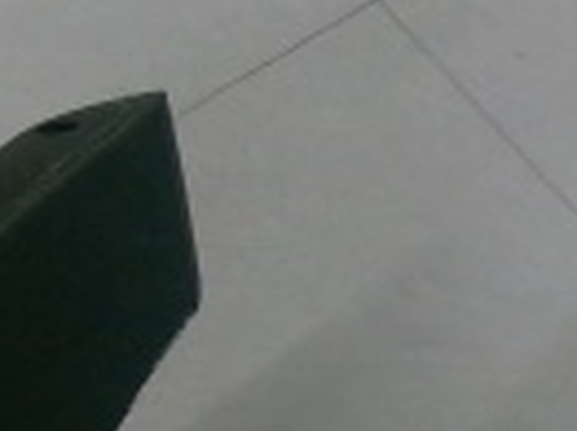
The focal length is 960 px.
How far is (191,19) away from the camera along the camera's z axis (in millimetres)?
151

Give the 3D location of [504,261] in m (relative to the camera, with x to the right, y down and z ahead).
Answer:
(0.028, 0.006, 0.124)

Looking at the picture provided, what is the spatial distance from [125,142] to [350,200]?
5.7 cm

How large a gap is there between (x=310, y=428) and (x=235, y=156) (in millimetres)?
41

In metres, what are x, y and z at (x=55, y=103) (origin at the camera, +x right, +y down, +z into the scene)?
(-0.031, -0.016, 0.147)

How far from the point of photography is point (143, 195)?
0.268ft

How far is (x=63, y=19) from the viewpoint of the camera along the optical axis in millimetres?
155

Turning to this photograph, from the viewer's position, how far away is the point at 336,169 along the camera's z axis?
135mm

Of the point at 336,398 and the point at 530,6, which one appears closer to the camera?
the point at 336,398

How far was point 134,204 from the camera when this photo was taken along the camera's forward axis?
0.265ft

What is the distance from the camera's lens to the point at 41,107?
5.81 inches

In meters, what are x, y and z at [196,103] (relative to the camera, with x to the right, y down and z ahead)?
(-0.012, -0.016, 0.144)

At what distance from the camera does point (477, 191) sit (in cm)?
13.0

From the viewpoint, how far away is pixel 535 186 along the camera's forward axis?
0.129 metres

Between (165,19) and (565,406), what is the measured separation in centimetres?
8.3

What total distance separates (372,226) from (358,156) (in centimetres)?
1.1

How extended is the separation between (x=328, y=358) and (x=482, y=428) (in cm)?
2.1

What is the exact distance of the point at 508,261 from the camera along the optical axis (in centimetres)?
12.4

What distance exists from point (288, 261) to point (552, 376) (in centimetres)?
3.8
